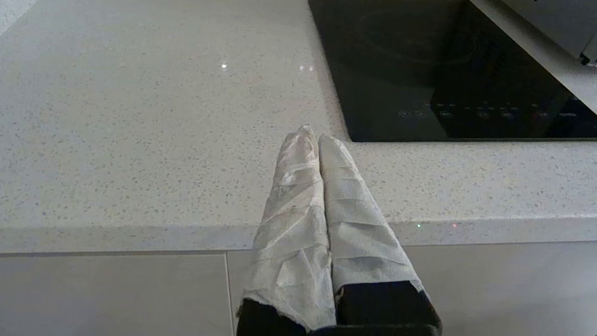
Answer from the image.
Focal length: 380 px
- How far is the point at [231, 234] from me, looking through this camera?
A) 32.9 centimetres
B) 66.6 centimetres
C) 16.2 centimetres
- A
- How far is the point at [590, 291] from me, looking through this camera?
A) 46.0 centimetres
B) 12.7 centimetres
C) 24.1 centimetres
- A
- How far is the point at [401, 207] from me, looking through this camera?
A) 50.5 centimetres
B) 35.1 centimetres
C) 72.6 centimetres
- B
